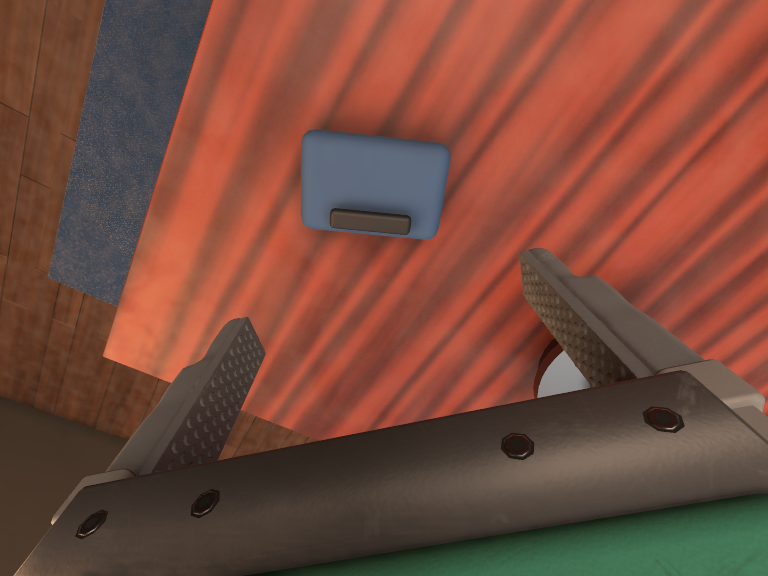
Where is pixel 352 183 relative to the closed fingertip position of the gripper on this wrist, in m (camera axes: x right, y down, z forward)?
(-0.019, -0.070, 0.070)

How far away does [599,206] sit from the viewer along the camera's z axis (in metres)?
0.253

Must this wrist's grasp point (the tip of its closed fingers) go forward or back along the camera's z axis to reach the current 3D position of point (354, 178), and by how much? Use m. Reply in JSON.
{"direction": "forward", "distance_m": 0.069}

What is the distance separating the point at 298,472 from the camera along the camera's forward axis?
6.1 cm

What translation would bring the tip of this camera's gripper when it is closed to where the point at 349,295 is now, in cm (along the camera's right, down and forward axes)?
(-2.6, -0.2, 12.9)

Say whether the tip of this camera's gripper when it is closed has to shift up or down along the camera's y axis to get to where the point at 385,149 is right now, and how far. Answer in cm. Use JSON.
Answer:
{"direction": "up", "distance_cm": 8.7}

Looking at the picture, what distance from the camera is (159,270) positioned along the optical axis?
0.887 ft

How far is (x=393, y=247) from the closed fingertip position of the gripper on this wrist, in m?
0.118

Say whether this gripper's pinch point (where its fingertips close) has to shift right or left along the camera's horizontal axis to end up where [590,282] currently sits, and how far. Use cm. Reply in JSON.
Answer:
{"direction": "right", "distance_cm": 6.1}

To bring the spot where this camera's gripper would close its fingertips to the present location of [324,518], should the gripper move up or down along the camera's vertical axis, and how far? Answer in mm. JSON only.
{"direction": "down", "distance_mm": 25}

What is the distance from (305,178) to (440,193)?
0.269ft

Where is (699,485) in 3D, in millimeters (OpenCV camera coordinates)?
(38, 24, 45)

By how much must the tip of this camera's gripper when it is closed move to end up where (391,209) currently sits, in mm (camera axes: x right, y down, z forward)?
(4, -56, 78)

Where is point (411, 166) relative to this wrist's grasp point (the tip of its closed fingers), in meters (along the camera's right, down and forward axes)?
(0.016, -0.079, 0.066)

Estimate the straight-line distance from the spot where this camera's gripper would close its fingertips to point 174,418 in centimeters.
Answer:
8.2

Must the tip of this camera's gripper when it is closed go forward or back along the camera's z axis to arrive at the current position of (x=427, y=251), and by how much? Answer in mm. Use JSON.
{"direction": "forward", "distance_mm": 114}

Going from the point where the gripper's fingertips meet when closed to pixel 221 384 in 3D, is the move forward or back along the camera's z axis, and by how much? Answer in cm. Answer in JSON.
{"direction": "back", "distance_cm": 2.8}

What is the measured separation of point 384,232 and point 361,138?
5.6 cm

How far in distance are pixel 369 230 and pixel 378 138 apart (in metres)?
0.053

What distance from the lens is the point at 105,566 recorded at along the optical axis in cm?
5.5
